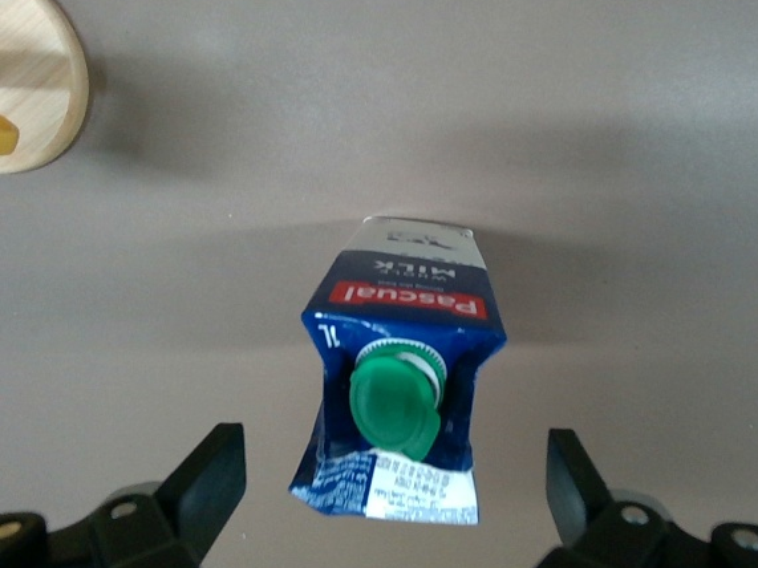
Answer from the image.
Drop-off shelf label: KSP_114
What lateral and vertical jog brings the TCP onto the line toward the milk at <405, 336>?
That's 0.2 cm to the right and 3.6 cm up.
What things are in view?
A blue carton with a green cap, part of a round pale wooden object with a yellow piece on it, and two black gripper fingers are in view.
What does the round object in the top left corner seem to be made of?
It seems to be made of light-coloured wood.
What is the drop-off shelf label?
The drop-off shelf label is KSP_114.
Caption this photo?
A Pascual whole milk carton sits between the fingers of a gripper on a plain grey surface.
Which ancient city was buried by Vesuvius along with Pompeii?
Herculaneum was buried along with Pompeii when Vesuvius erupted in AD 79.
